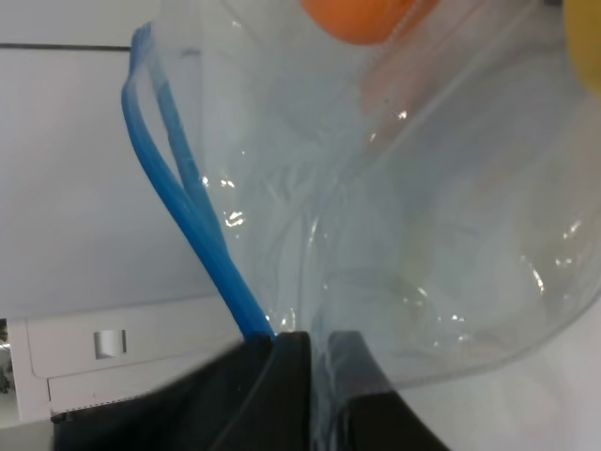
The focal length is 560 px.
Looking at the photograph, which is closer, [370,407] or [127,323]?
[370,407]

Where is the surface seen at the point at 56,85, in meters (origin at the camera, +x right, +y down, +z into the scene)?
(-0.291, -0.173, 0.688)

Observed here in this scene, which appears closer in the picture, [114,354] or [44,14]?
[44,14]

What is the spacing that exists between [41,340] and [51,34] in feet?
1.969

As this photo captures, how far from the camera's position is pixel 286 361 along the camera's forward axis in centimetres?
10.1

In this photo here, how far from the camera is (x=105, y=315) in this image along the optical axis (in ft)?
3.385

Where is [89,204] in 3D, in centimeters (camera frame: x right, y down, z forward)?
(-29.7, -3.5, 81.0)

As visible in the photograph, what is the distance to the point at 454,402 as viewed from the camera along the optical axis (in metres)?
0.347

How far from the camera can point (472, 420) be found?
0.331 metres

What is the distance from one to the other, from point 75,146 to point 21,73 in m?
0.114

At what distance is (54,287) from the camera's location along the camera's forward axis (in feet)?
2.951

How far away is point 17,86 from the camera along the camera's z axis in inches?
26.27

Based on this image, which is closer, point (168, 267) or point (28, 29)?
point (28, 29)

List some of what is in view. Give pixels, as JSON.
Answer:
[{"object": "blue zipper strip", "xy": [187, 221]}]

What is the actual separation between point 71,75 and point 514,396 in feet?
2.009

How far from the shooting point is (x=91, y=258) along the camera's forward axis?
2.890ft

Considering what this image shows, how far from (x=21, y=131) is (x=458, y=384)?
60.4cm

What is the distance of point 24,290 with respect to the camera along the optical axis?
0.880 m
